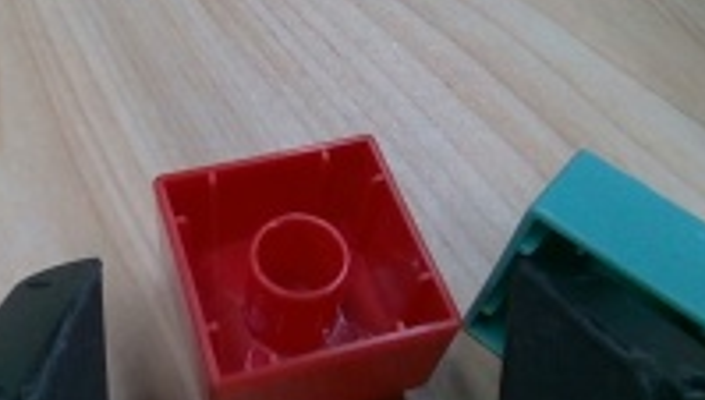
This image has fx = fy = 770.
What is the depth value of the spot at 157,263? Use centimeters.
11.9 cm.
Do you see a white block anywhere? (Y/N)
N.
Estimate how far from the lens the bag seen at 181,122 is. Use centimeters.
Not visible.
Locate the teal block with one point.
657,256
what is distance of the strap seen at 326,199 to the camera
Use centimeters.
Not in the image.
